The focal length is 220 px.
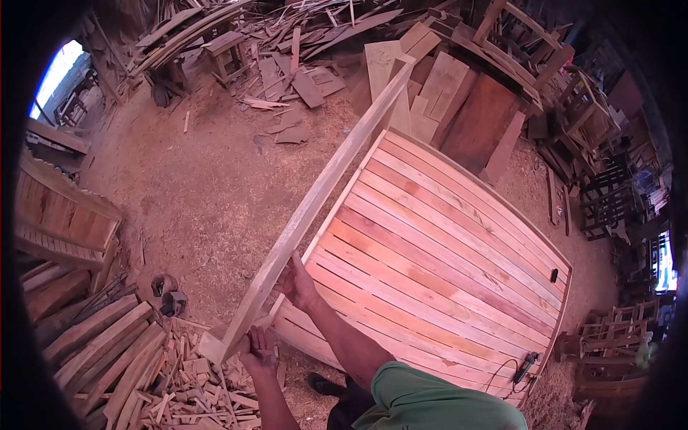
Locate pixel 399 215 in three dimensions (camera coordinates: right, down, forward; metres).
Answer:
(0.238, -0.025, 1.062)

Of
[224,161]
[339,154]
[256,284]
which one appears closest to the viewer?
[256,284]

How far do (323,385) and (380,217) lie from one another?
3.332 feet

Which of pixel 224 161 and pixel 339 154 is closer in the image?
pixel 339 154

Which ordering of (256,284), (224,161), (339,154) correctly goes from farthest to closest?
(224,161)
(339,154)
(256,284)

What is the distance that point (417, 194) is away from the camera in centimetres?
108.9

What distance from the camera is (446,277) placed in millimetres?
1005

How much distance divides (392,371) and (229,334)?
1.211ft

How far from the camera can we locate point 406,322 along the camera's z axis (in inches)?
36.26

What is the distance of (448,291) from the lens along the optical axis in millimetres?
985

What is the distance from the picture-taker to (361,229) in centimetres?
102.3

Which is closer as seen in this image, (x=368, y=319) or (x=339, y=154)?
(x=339, y=154)

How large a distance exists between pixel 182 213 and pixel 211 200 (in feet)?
0.839

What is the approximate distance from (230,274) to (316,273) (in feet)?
2.007

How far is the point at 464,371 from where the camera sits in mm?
854

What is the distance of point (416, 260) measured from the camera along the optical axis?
101.4 centimetres

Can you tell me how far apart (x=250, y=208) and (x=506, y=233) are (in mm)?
1599

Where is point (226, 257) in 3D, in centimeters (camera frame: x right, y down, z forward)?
(-76.4, 22.8, 119.2)

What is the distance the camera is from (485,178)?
55.21 inches

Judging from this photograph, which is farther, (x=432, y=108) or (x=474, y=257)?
(x=432, y=108)

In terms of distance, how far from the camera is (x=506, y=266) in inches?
40.43

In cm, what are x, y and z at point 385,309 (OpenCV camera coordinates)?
(16.0, 40.5, 93.4)

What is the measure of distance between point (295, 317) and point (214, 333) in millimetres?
515
